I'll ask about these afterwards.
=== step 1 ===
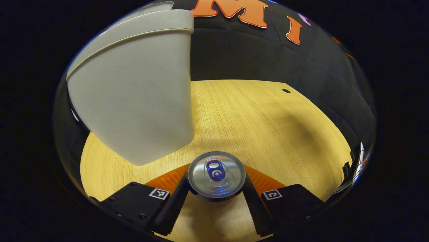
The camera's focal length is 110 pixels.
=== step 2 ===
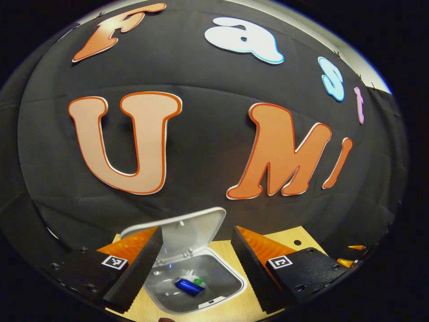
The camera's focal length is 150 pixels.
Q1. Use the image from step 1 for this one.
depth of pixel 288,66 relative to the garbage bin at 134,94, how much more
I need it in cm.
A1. Around 38.9 centimeters.

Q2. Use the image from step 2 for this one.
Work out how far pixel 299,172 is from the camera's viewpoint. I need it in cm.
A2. Around 43.2 centimeters.

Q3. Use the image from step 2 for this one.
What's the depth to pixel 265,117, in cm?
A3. Around 31.7 centimeters.

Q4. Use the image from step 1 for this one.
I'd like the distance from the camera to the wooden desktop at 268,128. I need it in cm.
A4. Around 30.7 centimeters.

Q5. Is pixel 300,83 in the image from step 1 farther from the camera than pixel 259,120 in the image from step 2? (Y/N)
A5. Y.

